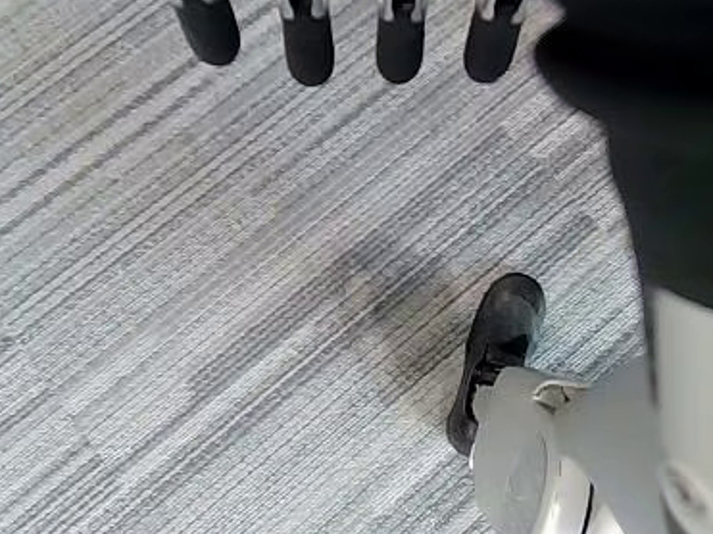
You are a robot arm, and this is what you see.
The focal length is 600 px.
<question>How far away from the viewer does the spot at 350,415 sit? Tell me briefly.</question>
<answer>60.7 centimeters or so.</answer>
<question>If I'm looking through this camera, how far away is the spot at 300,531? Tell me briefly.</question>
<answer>About 59.6 centimeters from the camera.</answer>
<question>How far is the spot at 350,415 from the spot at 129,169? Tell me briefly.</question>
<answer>~34.5 centimeters</answer>
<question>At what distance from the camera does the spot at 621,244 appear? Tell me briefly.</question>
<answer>The depth is 63.0 centimeters.</answer>
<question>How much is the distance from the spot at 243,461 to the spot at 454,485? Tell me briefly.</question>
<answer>21.1 centimeters</answer>
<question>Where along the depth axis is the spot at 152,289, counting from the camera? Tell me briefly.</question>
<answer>Roughly 62.4 centimeters.</answer>
